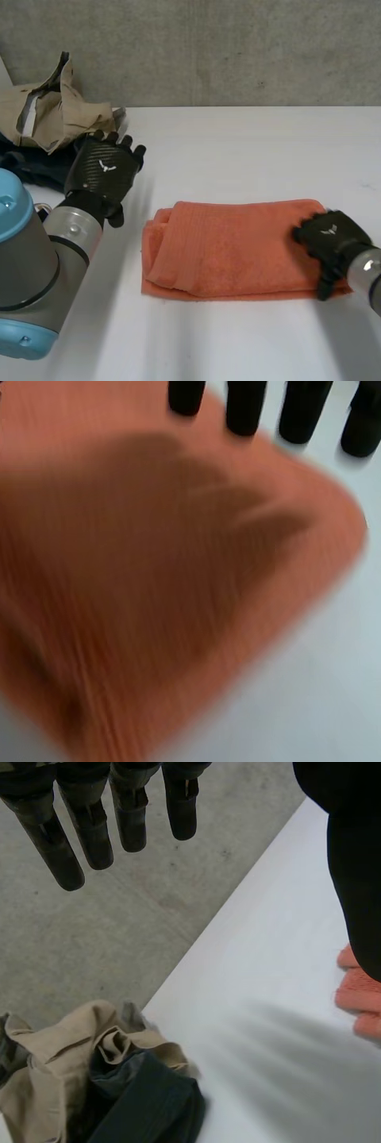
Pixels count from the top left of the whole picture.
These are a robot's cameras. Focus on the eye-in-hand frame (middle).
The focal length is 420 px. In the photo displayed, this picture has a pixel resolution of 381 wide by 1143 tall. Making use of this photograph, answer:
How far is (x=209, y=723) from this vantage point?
0.151 meters

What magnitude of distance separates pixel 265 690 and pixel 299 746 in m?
0.025

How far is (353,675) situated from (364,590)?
2.96 inches

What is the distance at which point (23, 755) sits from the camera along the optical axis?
0.370 feet

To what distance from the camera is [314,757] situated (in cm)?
16.7

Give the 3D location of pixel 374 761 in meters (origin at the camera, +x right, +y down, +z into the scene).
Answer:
(0.081, 0.083, 0.183)

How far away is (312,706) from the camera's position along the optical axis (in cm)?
18.3

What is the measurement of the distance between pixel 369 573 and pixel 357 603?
0.041 m

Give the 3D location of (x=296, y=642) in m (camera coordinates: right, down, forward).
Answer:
(0.051, 0.034, 0.204)

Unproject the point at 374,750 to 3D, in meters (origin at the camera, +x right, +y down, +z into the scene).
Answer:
(0.082, 0.080, 0.187)

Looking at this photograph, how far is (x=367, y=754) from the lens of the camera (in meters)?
0.184

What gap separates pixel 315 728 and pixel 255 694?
0.031m

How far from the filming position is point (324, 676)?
0.199m

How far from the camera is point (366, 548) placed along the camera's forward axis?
0.303m

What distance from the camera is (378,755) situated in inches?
7.37

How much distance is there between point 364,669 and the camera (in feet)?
0.716
